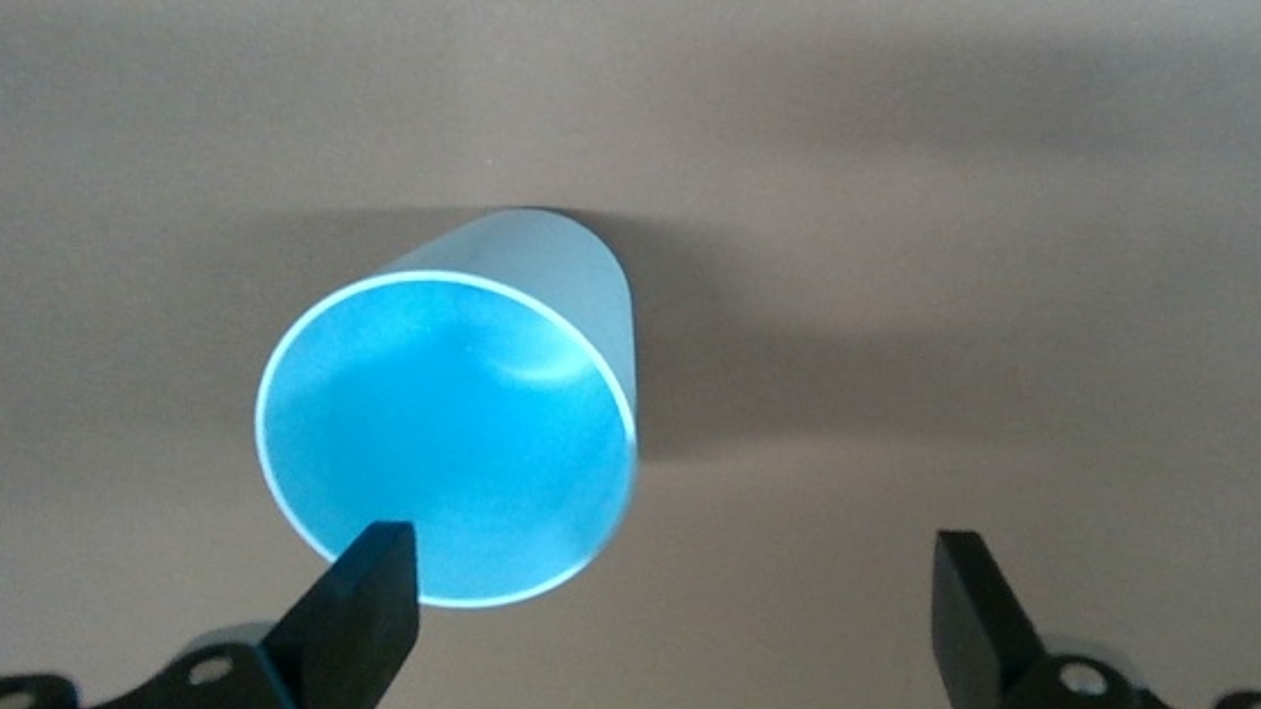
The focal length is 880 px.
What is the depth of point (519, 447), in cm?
23.3
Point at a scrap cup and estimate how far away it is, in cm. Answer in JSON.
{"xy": [449, 395], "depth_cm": 23.9}
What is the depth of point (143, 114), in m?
0.237
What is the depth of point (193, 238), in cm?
24.8
